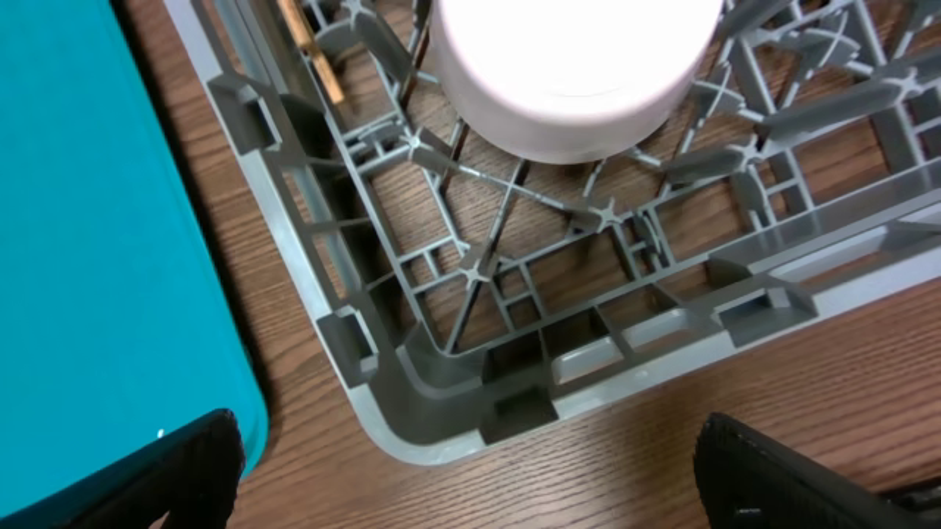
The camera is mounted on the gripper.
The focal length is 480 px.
### How far are the tips of the gripper jaws from the small white bowl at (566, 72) (centimetres)? Number only.
12.8

### Report fingertip-to-teal tray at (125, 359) range. (in centimetres) Number only.
29.7

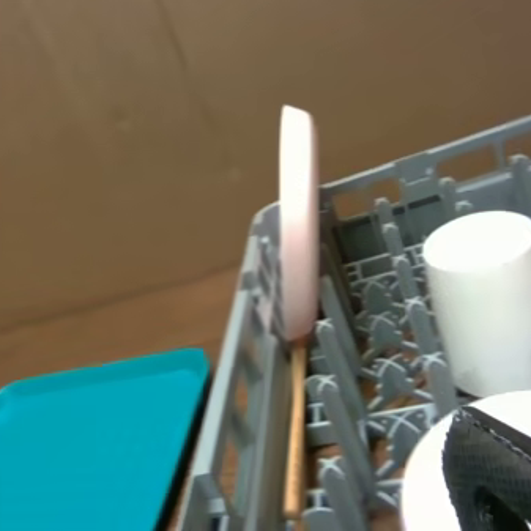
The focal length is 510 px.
### How far are the tips of the gripper jaws from the teal tray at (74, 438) (centimetres)? Number only.
41.9

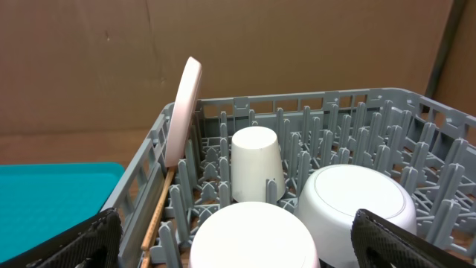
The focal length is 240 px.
### How far are the tips of the gripper jaws from the teal tray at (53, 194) (centimetres)? Number only.
43.9

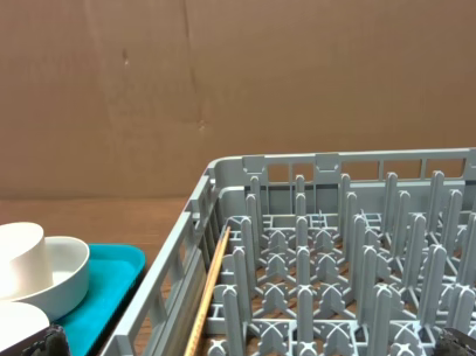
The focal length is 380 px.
### How far are the tips of the gripper jaws from the cup (centimetres)? Number only.
32.0

